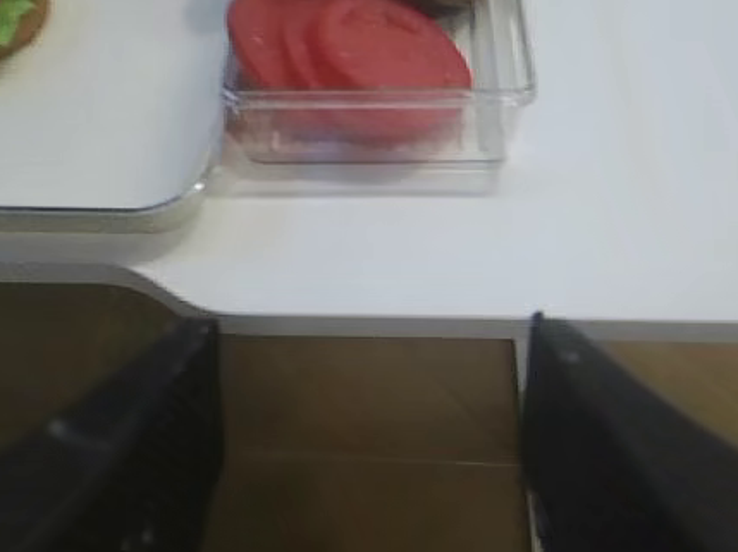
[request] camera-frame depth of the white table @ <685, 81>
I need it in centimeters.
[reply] It's about 41.6 cm away.
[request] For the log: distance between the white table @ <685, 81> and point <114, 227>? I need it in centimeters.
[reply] approx 28.4 cm
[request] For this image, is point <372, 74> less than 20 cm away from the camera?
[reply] No.
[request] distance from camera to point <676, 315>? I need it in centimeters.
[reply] I'd estimate 34.2 cm.
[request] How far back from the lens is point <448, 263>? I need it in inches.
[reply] Depth: 14.0 in.
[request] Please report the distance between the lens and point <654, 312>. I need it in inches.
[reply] Approximately 13.5 in.
